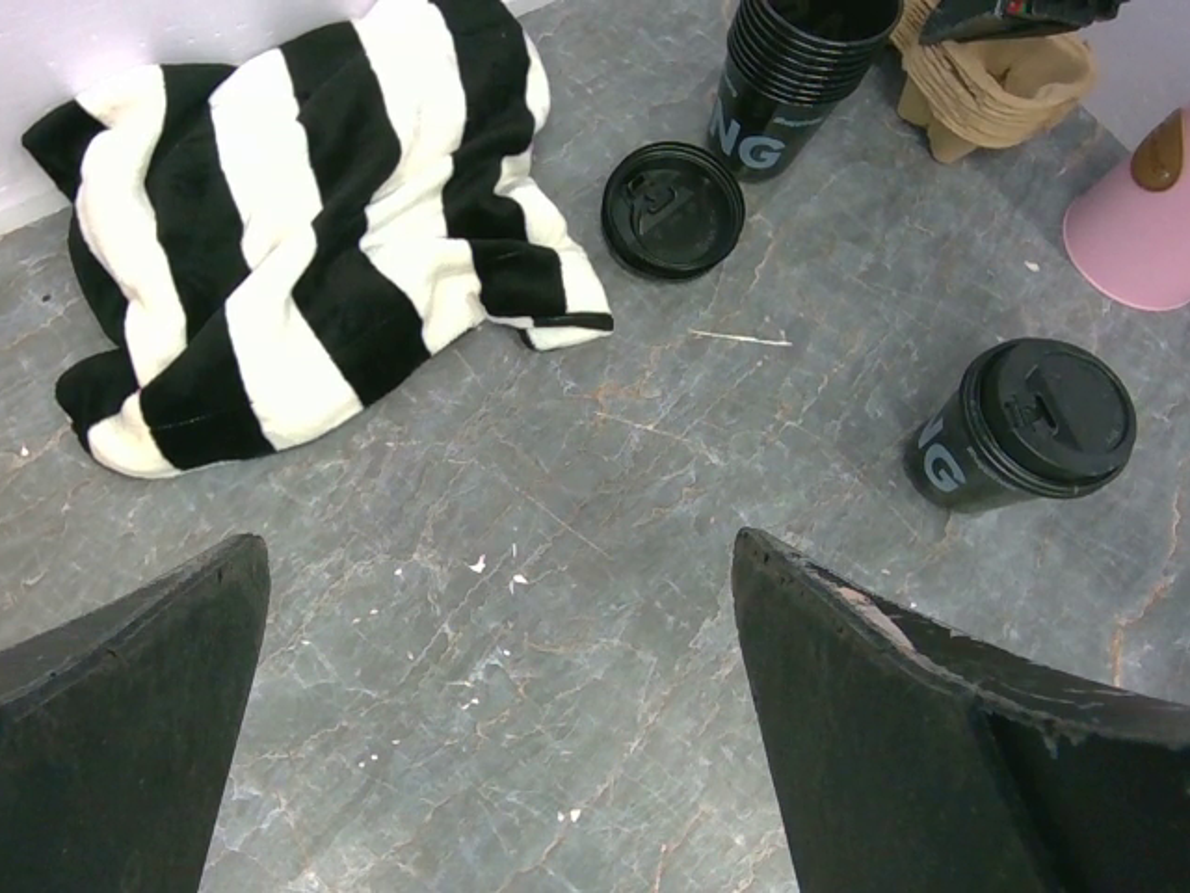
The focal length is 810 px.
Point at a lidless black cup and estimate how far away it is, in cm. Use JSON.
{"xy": [804, 41], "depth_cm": 45.0}
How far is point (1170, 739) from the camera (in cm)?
5.6
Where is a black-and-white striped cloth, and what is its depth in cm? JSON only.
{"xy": [317, 222], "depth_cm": 46.3}
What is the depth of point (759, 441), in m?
0.508
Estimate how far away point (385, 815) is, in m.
0.419
